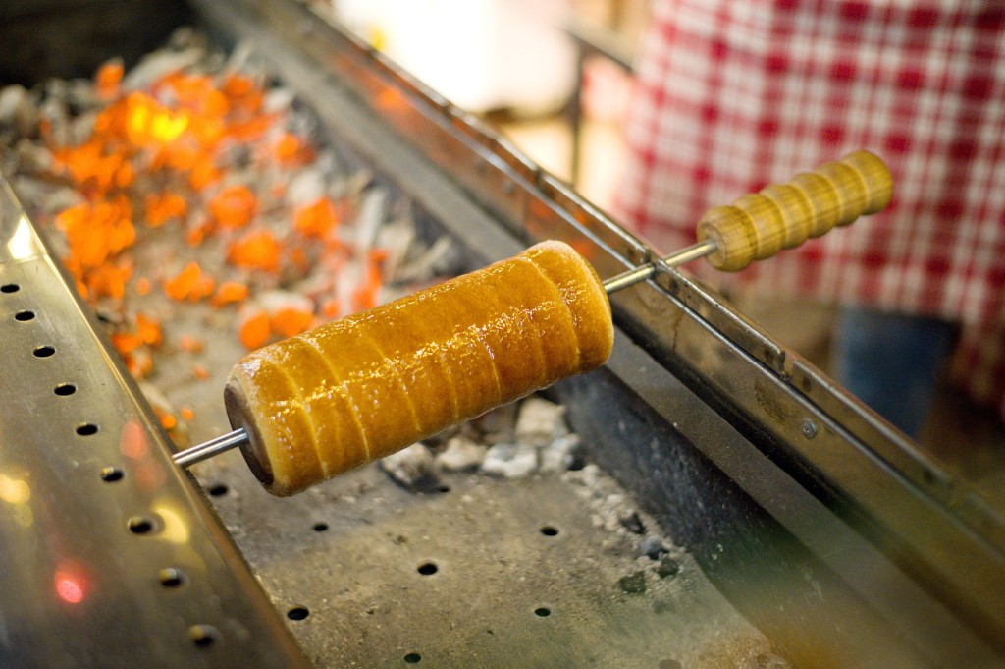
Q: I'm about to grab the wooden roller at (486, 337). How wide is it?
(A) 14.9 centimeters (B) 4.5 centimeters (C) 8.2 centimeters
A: C
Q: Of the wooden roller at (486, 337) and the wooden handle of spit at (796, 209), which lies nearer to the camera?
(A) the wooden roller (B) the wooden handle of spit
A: A
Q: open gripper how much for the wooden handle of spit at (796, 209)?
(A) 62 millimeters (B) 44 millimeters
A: B
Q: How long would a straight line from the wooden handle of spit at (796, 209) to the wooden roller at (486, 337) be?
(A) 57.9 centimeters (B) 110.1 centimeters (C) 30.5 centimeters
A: C
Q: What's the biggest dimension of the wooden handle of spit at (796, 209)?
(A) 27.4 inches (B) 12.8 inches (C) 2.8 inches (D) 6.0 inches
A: D
